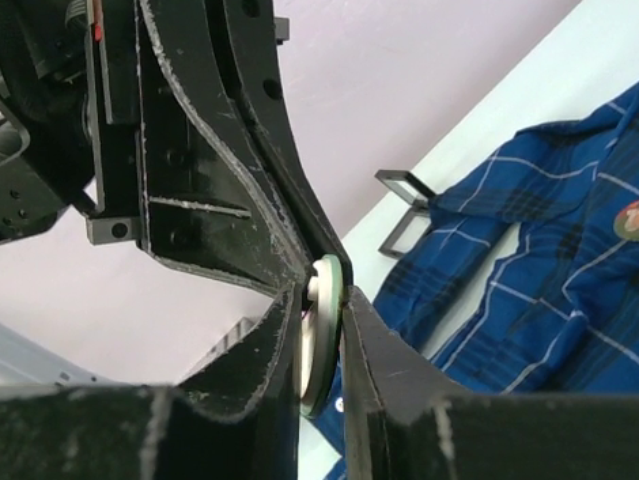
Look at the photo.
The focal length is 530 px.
(1) How far past the fingertips, in the pointing direction, is the shirt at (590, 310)?
Solution: 4.1 in
(2) gripper to the shirt: go left or go right?
Solution: right
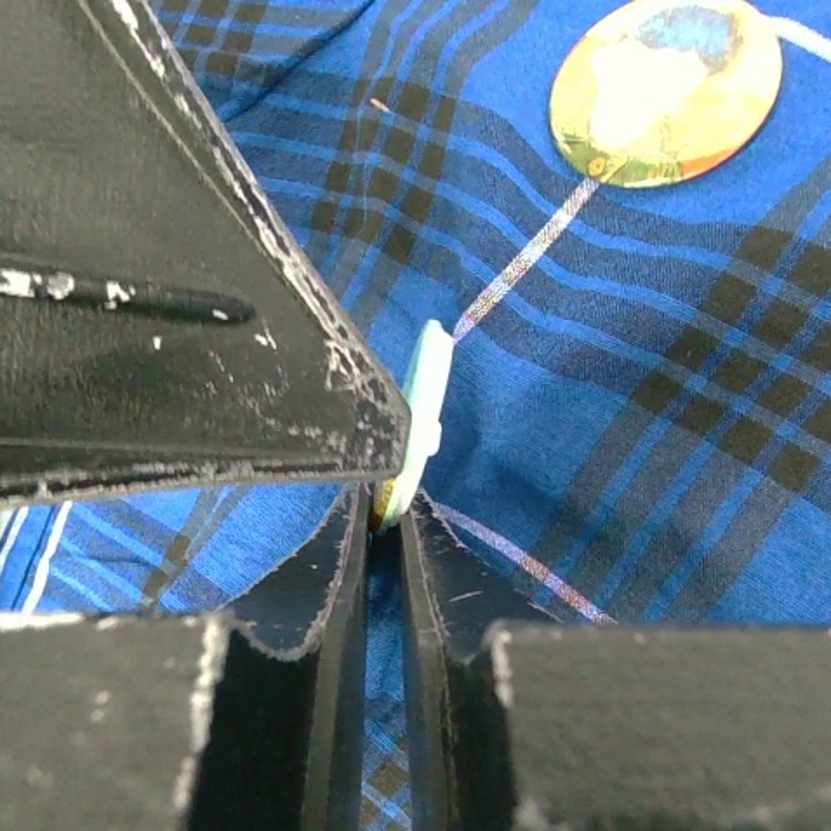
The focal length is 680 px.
(3) How far past the fingertips, in the pointing direction, is the blue plaid garment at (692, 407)?
Solution: 0.3 in
(4) gripper to the disc: go left or go right?
Solution: right
